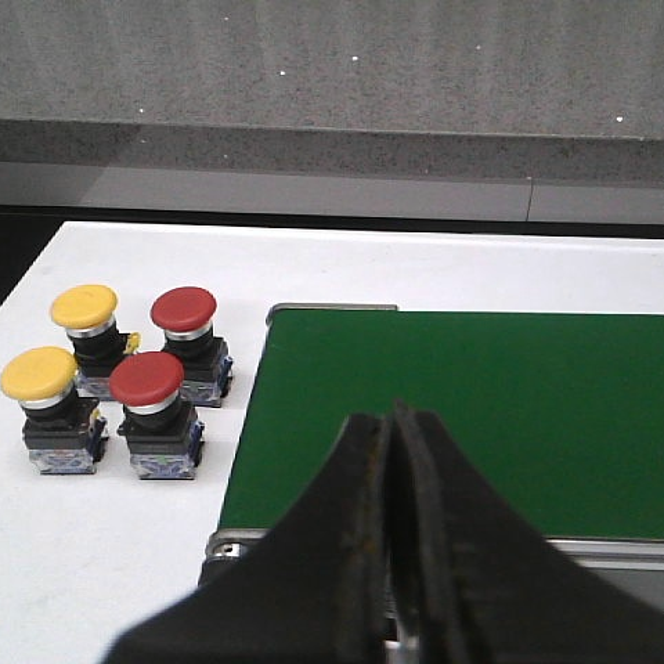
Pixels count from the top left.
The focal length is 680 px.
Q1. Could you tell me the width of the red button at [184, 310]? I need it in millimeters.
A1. 37 mm

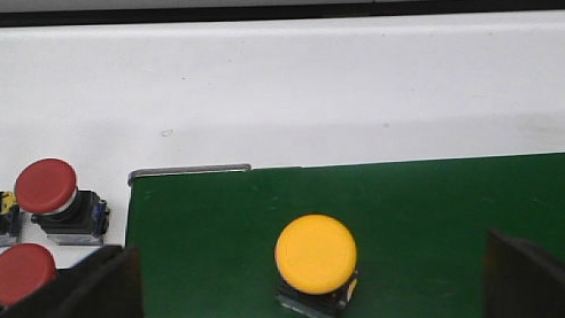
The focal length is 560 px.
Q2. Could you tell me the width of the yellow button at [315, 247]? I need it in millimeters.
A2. 41 mm

